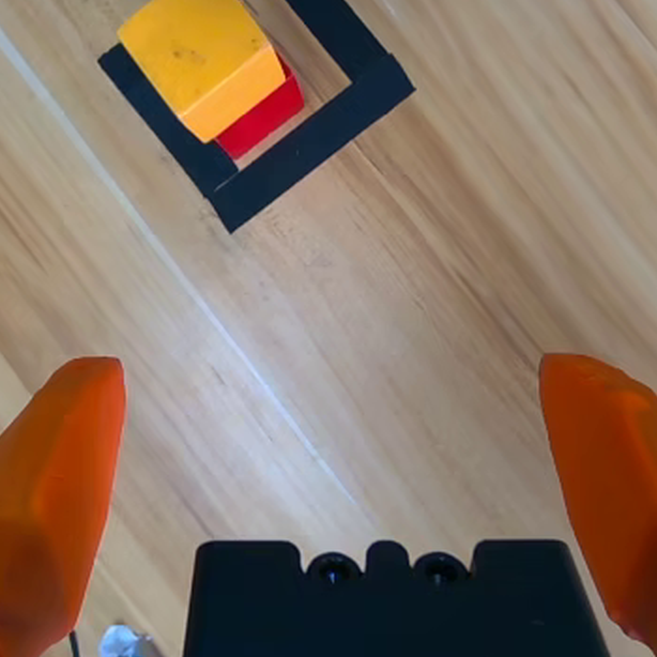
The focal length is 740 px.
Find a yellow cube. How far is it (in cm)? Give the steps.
Pixel: (194, 38)
Edges: (155, 89), (250, 15)
Size in the image = sqrt((250 - 155)**2 + (89 - 15)**2) = 120 px
Physical size ~ 4.1 cm
Depth = focal length * physical size / size in the image = 740 * 4.1 / 120 = 25.3 cm
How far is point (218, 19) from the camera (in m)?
0.248
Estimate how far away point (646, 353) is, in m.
0.308
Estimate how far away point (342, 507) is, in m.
0.324
